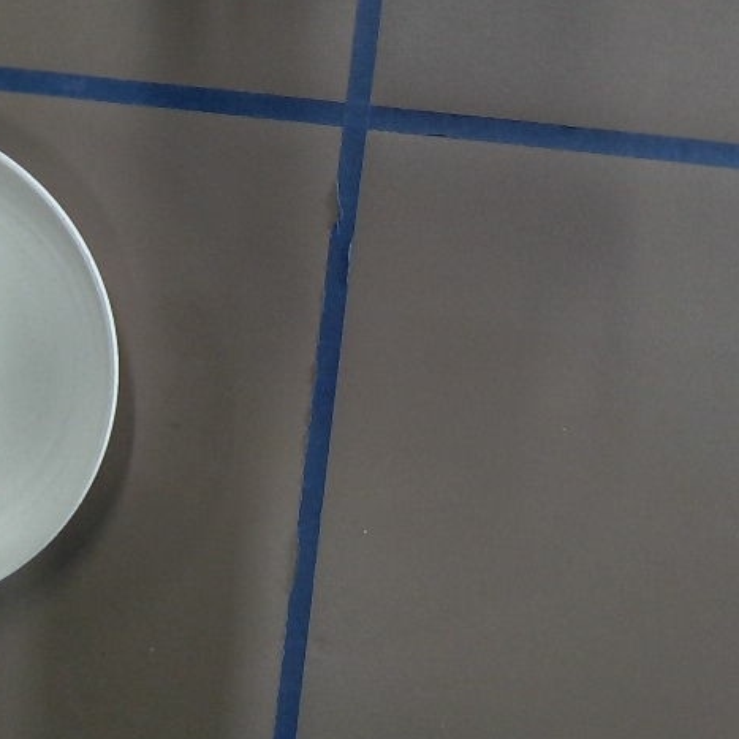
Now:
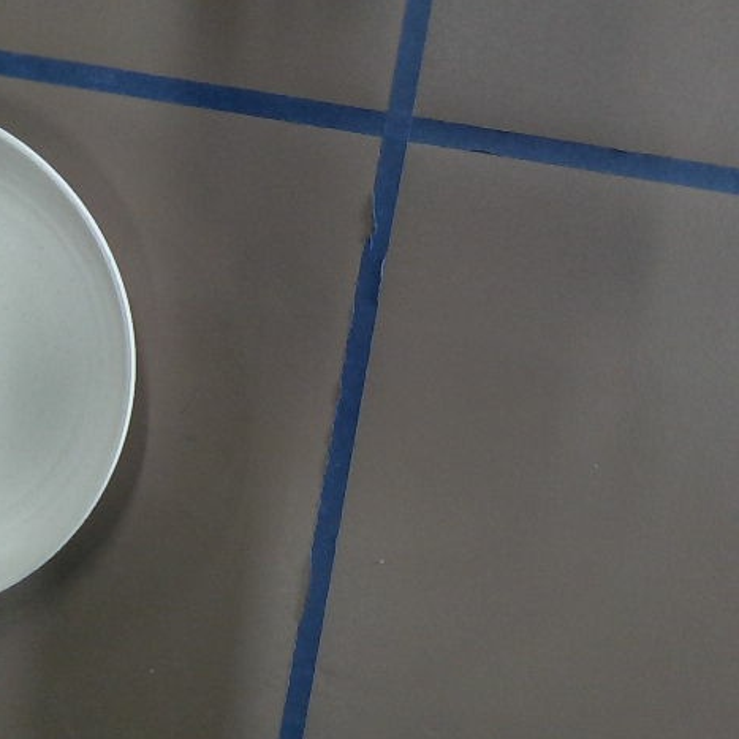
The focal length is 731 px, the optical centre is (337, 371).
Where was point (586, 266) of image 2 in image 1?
[544, 239]
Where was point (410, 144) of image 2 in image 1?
[370, 132]
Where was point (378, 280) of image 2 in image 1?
[347, 264]
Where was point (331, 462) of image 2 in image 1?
[311, 440]
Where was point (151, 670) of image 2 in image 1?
[151, 648]
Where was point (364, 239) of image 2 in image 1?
[331, 225]
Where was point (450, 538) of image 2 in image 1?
[429, 507]
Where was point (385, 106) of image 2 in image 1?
[343, 97]
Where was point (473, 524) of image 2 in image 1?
[450, 492]
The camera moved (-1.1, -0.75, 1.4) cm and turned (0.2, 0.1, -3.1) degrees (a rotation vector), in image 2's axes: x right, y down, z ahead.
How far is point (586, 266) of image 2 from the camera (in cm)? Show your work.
Match in image 1: (544, 239)
Lens distortion: small
Corrected for the turn = (544, 239) rotated by (-0.2, -0.1, 3.1) degrees = (549, 253)
Disparity in x = 549 - 586 = -37 px
Pixels from centre = 549 - 337 = 212 px
Depth = (focal length · move right - pixels from centre · move ahead) / disparity = (731 · (-1.1) - 212 · 1.4) / (-37) = (-804.1 - 296.8) / (-37) = -1100.9 / (-37) = 29.8 cm
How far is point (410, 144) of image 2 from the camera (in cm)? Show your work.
Match in image 1: (370, 132)
Lens distortion: small
Corrected for the turn = (370, 132) rotated by (-0.2, -0.1, 3.1) degrees = (381, 137)
Disparity in x = 381 - 410 = -29 px
Pixels from centre = 381 - 337 = 44 px
Depth = (focal length · move right - pixels from centre · move ahead) / disparity = (731 · (-1.1) - 44 · 1.4) / (-29) = (-804.1 - 61.6) / (-29) = -865.7 / (-29) = 29.9 cm
